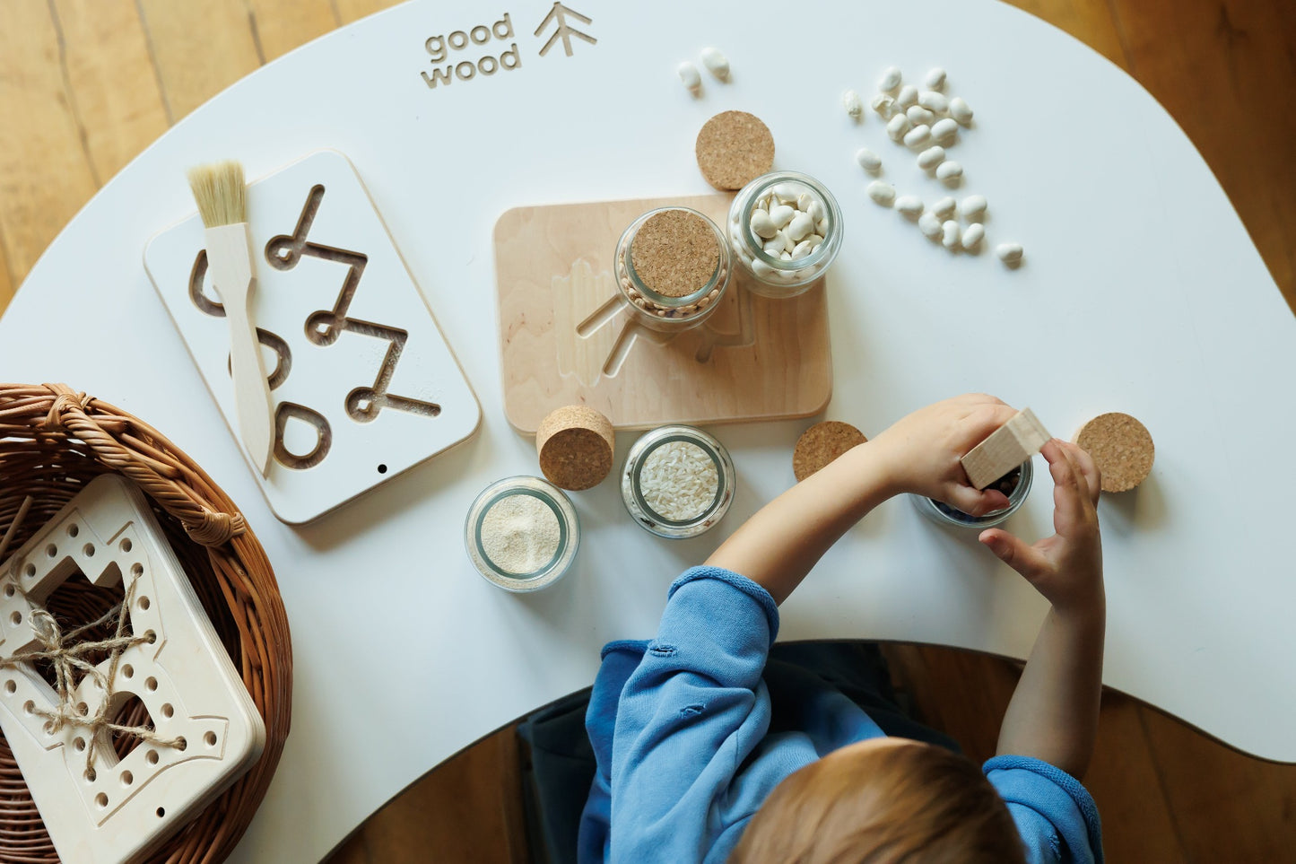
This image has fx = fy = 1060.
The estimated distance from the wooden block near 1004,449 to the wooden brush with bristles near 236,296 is 46.0 cm.
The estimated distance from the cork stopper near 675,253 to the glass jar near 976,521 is 24.7 cm.
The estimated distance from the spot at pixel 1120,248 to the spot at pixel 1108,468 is 14.5 cm.
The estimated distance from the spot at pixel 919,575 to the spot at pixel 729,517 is 12.5 cm.
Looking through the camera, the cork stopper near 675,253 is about 61.7 cm away.
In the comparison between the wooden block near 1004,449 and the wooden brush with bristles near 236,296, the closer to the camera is the wooden block.
